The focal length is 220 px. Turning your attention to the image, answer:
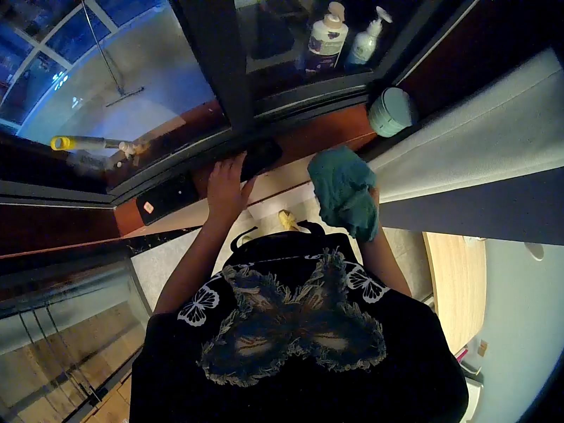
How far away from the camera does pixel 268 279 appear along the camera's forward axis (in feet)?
0.74

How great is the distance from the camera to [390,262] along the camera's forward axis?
1.366 ft

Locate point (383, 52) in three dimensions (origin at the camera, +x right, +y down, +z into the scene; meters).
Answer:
(0.254, -0.373, 0.368)

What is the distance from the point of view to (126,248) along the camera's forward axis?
51.19 inches

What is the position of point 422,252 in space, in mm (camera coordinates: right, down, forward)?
(1008, 286, 1287)

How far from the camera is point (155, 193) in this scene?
454 millimetres

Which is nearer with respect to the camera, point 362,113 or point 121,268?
point 362,113

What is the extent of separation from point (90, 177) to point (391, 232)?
1.75 meters

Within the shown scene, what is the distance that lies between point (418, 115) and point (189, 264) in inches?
23.79

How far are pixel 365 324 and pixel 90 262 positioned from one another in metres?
1.59

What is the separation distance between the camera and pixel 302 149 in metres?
0.49

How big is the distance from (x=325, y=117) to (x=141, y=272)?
1689 millimetres

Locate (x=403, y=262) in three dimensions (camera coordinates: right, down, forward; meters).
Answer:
(1.059, 0.436, 1.632)

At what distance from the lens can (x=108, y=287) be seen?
1149mm

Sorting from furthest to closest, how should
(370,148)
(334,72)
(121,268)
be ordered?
1. (121,268)
2. (370,148)
3. (334,72)

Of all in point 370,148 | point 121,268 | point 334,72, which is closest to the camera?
point 334,72

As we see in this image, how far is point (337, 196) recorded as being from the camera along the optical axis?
43.3cm

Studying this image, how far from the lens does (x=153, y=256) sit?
1.42 metres

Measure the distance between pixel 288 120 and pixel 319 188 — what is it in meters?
0.17

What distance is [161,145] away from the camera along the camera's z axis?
469 mm

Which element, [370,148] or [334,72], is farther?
[370,148]

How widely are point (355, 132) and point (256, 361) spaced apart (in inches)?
21.02
